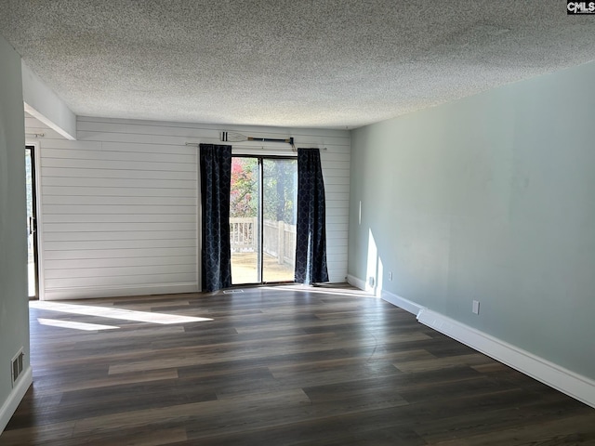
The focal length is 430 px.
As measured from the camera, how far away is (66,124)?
190 inches

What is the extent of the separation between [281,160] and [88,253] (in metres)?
2.93

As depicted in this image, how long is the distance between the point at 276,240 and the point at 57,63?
3964 millimetres

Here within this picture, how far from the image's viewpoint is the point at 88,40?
2707 millimetres

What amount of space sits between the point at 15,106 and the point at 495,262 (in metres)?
3.91

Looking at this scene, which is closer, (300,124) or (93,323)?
(93,323)

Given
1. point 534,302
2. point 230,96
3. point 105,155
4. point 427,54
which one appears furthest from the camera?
point 105,155

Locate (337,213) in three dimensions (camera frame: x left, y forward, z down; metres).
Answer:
(-0.61, 6.70, -0.15)

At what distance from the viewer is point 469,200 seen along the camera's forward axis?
4156 mm

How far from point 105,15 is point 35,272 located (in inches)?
168

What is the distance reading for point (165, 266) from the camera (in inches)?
235

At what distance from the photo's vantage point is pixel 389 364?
11.8 ft

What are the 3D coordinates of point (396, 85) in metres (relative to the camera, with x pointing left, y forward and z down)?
(-0.86, 3.78, -1.20)

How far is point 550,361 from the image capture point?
3289mm

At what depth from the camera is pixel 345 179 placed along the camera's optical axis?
6684 millimetres

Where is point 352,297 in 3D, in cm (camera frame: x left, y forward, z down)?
(-75, 586, 101)

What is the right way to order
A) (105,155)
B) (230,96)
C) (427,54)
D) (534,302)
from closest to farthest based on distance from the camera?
(427,54) → (534,302) → (230,96) → (105,155)

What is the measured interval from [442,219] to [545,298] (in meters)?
1.42

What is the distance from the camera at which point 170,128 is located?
583cm

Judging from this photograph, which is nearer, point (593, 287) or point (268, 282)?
point (593, 287)

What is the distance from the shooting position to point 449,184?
4.44m

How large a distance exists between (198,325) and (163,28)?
9.98 ft
